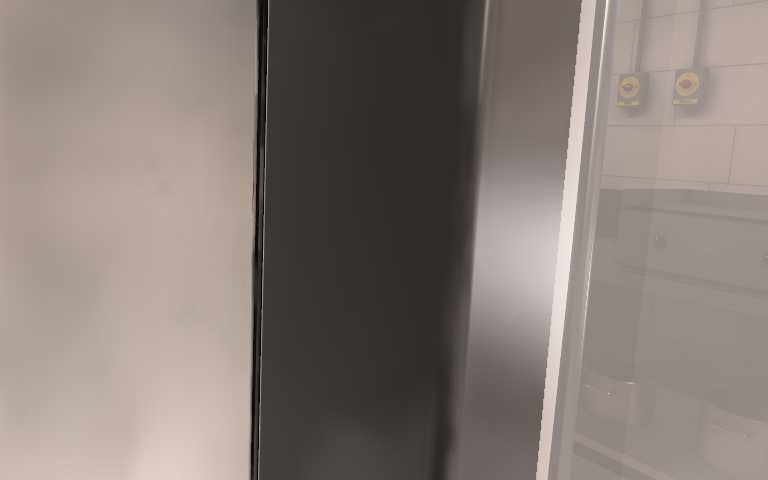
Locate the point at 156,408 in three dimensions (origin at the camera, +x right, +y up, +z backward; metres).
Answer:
(-0.039, -0.029, -0.100)

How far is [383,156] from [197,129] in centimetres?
3.4

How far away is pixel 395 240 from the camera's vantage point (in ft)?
0.273

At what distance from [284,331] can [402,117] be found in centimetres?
5.0

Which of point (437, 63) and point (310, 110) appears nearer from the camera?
point (437, 63)

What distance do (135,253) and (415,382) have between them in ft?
0.161

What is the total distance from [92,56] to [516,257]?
68 mm

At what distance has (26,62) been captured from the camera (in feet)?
0.265

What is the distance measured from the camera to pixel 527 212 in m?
0.081

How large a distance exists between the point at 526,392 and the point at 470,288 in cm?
2.2

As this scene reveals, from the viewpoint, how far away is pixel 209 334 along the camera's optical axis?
0.104 m

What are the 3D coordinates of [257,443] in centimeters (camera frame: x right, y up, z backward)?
(-2.6, -4.1, -11.9)

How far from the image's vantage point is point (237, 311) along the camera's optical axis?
0.106 meters

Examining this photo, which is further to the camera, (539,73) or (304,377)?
(304,377)

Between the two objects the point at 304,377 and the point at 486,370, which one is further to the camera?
the point at 304,377

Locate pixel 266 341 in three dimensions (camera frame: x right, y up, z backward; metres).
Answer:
(-0.023, -0.020, -0.116)

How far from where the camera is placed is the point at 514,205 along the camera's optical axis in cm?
7.9

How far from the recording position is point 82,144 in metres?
0.087

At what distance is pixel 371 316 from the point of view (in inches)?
3.49

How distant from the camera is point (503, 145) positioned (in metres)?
0.076

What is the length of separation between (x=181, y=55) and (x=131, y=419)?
60mm
